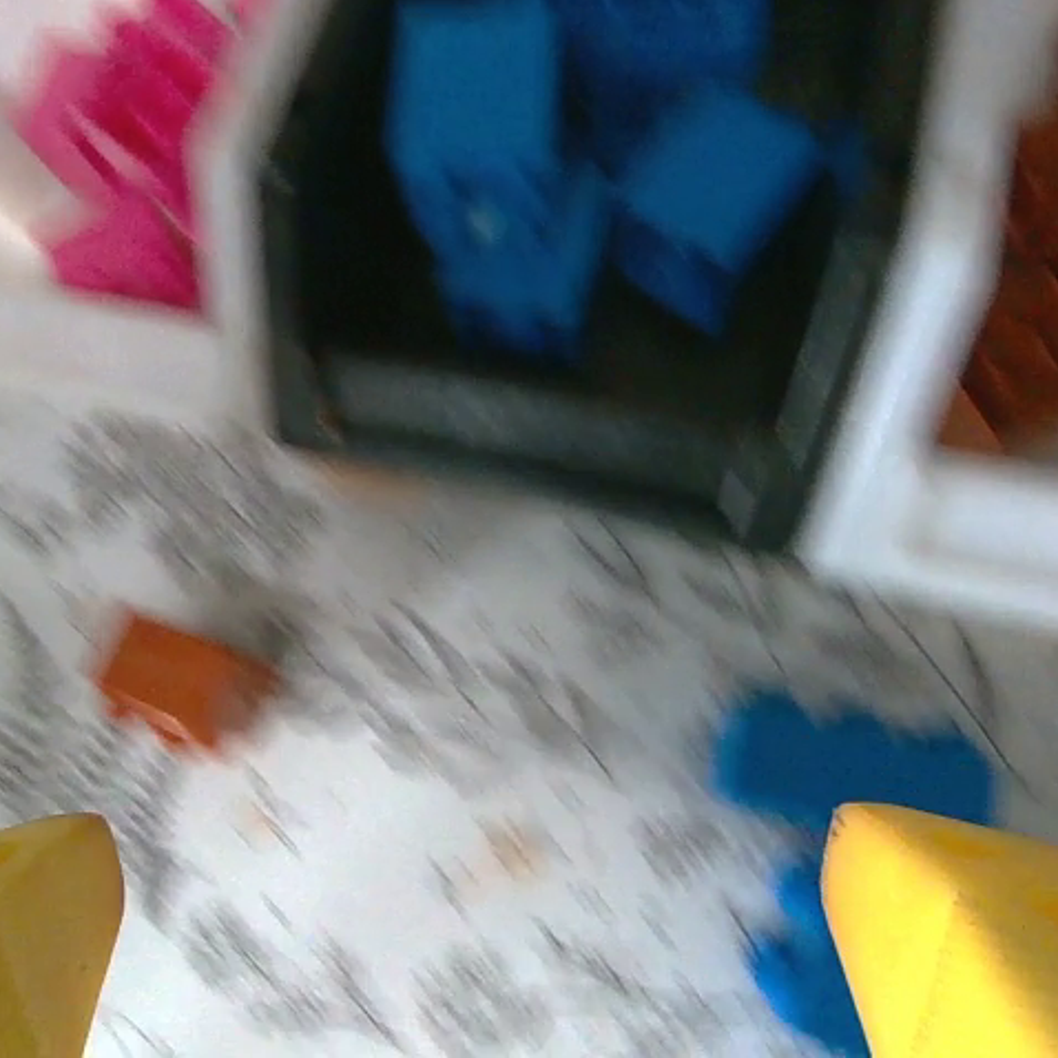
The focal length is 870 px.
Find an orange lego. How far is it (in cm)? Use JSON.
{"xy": [198, 691], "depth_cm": 18.7}
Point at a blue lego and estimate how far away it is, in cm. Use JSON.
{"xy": [729, 167], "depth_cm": 19.7}
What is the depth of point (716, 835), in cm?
19.0
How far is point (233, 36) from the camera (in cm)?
25.6
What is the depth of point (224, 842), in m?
0.208
